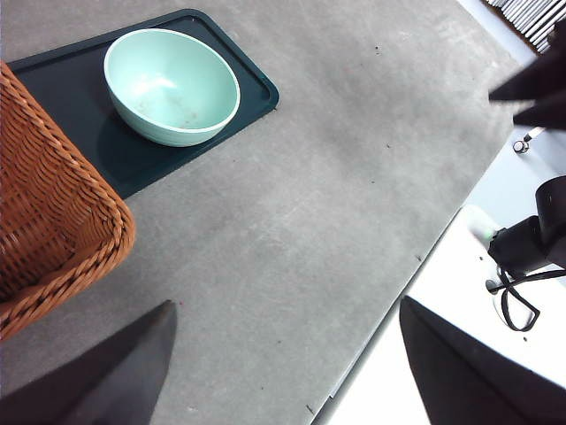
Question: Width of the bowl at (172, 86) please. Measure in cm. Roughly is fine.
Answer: About 12 cm

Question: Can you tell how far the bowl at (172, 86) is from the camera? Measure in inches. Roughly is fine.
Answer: About 17 in

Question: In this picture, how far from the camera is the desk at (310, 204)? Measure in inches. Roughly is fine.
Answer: About 17 in

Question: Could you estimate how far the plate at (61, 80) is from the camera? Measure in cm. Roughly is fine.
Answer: About 38 cm

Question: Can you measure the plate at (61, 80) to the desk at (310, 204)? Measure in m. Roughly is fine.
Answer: About 0.27 m

